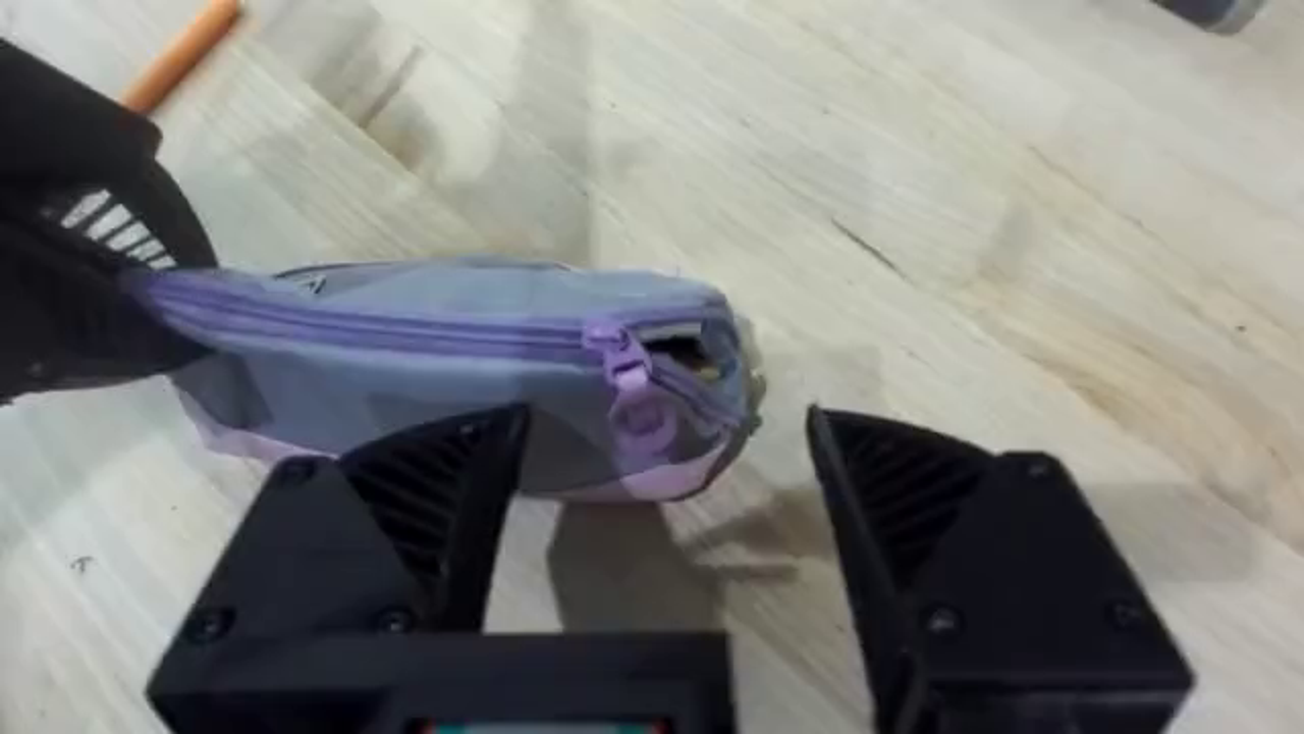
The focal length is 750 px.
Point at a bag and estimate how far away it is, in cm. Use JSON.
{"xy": [377, 347], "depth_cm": 21.4}
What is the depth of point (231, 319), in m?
0.216
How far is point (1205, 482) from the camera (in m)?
0.247
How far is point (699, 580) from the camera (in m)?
0.272
